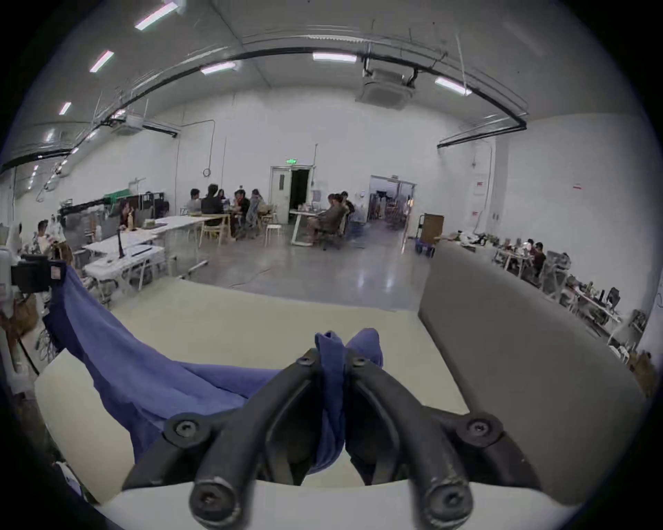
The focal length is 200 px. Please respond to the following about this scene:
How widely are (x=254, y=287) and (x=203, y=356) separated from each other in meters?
1.74

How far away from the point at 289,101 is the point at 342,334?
24.920ft

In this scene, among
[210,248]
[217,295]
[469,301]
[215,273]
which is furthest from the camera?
[210,248]

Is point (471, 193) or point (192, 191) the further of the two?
point (471, 193)

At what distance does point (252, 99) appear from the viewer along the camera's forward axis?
16.732 ft

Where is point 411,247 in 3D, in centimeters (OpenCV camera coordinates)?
(248.9, -55.7, 575.7)

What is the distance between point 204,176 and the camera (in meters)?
6.02

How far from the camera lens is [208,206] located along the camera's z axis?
10.585 feet

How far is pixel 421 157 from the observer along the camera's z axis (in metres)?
5.89

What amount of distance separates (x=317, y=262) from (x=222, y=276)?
1.67 meters

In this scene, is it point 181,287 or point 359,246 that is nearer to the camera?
point 181,287

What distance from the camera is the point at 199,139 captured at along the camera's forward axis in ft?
18.03

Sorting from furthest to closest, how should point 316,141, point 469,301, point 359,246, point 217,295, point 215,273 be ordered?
point 316,141 → point 359,246 → point 215,273 → point 217,295 → point 469,301

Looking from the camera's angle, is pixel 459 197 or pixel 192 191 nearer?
pixel 192 191

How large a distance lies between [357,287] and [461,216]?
6395mm

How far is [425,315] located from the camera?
3.610 feet

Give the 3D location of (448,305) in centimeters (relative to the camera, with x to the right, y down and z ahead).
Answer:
(59.6, 20.5, 87.7)

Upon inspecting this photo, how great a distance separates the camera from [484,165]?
5.15 meters

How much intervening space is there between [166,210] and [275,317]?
8949 millimetres

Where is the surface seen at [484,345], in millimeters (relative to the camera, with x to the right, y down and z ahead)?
(585, 306, 560)

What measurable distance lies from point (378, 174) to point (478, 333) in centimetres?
662.6

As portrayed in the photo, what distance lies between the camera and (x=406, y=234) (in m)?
6.88

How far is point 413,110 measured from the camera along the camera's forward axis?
5253 millimetres
